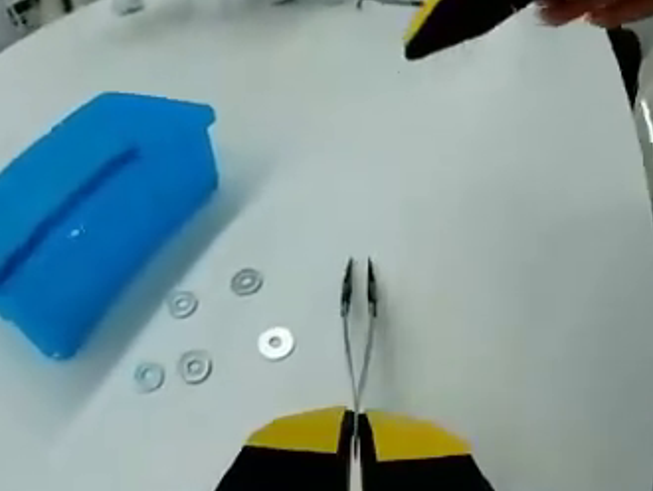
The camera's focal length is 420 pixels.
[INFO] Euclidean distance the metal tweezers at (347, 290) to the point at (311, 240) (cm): 4
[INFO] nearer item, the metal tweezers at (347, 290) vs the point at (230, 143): metal tweezers at (347, 290)
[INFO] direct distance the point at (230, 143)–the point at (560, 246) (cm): 24
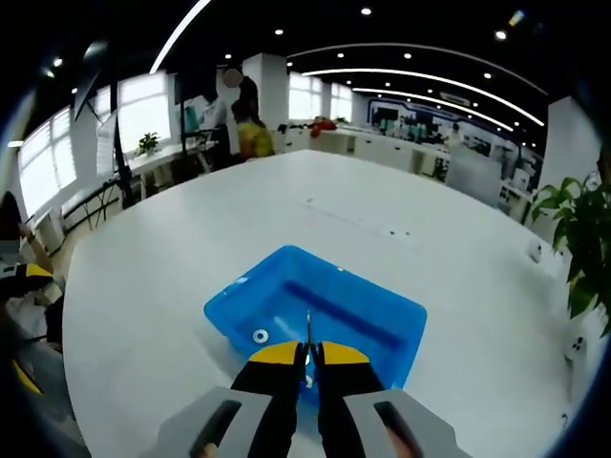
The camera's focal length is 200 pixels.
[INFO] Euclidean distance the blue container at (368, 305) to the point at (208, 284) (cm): 20
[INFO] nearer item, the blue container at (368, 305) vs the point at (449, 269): blue container at (368, 305)
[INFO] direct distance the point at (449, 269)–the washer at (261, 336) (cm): 30
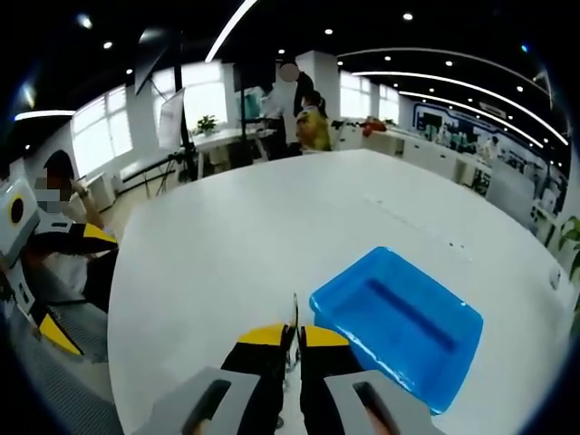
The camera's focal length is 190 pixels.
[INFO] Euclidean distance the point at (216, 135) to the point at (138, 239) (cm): 238
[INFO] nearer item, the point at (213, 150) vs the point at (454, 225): point at (454, 225)
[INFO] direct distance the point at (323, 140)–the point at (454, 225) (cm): 167
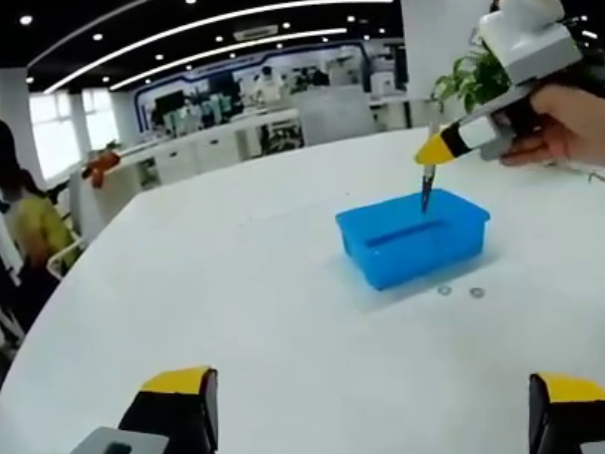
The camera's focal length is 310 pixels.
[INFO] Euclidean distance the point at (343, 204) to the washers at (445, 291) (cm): 31
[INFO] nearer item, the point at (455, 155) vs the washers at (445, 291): point at (455, 155)
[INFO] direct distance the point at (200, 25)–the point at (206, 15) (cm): 28
